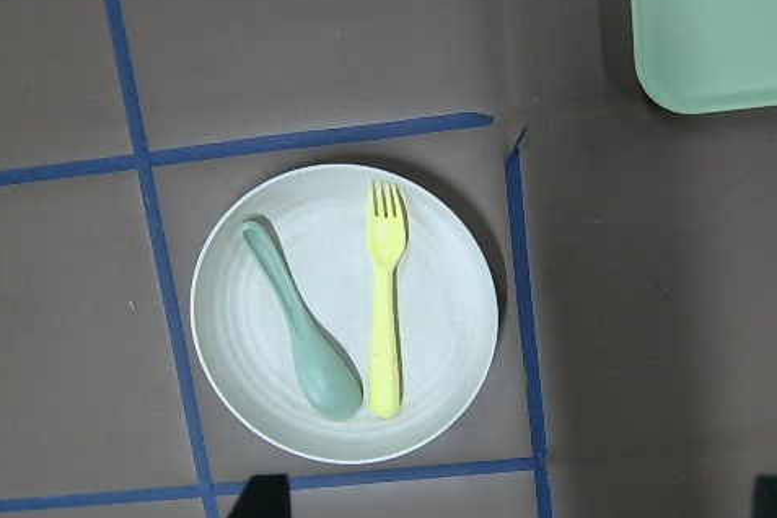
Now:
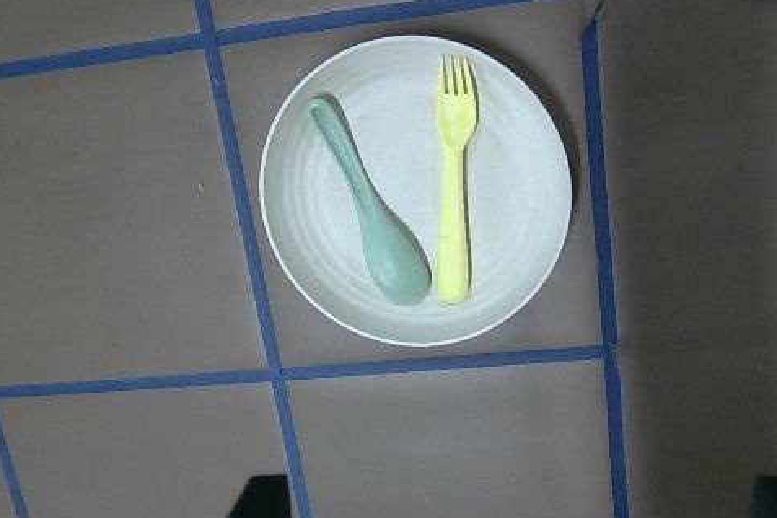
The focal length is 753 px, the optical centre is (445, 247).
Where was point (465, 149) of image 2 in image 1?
[395, 269]
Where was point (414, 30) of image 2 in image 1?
[345, 156]
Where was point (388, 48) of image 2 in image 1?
[319, 174]
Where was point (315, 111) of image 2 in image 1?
[247, 233]
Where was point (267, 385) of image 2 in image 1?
[198, 501]
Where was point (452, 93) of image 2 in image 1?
[382, 216]
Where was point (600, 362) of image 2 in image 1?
[530, 473]
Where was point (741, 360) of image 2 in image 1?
[666, 470]
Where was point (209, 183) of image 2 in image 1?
[140, 300]
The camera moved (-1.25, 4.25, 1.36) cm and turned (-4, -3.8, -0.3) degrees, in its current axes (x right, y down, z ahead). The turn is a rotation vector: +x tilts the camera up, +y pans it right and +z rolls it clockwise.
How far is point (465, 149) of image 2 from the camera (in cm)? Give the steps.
Same point in image 1: (395, 269)
Lens distortion: small
With the camera's turn undone = (395, 269) rotated by (4, 3.8, 0.3) degrees = (445, 216)
Disparity in y = 216 - 149 = 67 px
Pixels from centre = 216 - 247 = -31 px
Depth = (focal length × move down - pixels from centre × move ahead) / disparity = (753 × 4.25 - (-31) × 1.36) / 67 = (3200.25 - (-42.16)) / 67 = 3242.41 / 67 = 48.4 cm
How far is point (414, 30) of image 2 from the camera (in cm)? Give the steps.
Same point in image 1: (345, 156)
Lens distortion: small
With the camera's turn undone = (345, 156) rotated by (4, 3.8, 0.3) degrees = (395, 102)
Disparity in y = 102 - 30 = 72 px
Pixels from centre = 102 - 247 = -145 px
Depth = (focal length × move down - pixels from centre × move ahead) / disparity = (753 × 4.25 - (-145) × 1.36) / 72 = (3200.25 - (-197.2)) / 72 = 3397.45 / 72 = 47.2 cm
